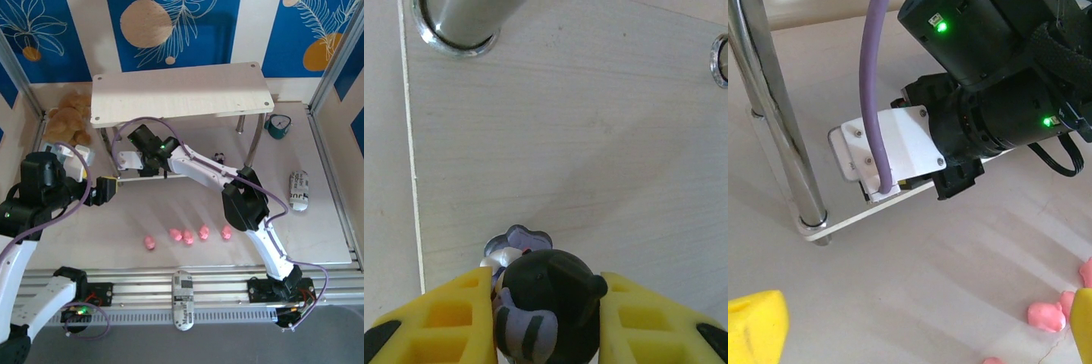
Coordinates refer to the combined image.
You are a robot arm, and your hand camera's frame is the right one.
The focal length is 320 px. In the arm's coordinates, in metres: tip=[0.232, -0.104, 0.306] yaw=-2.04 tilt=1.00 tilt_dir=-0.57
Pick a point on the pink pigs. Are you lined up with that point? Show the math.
Pink pigs: pixel (1046, 317)
Where the gripper would land, going straight down: (886, 359)
Gap right in the picture ~ 0.178 m
Gap up in the picture ~ 0.042 m
Picture right, in the arm's axes = (cos(yaw), sin(yaw)) = (cos(-2.04), sin(-2.04)) = (-0.452, -0.892)
Picture up, in the arm's axes = (-sin(yaw), cos(yaw)) = (0.892, -0.452)
Move = gap right * picture right + gap up * picture up = 0.178 * (-0.452, -0.892) + 0.042 * (0.892, -0.452) = (-0.043, -0.178) m
Goal = tip + move = (0.232, -0.104) + (-0.043, -0.178) = (0.189, -0.282) m
Distance to move = sqrt((-0.043)**2 + (-0.178)**2) = 0.183 m
Lined up (within 0.02 m)? 0.183 >= 0.02, so no
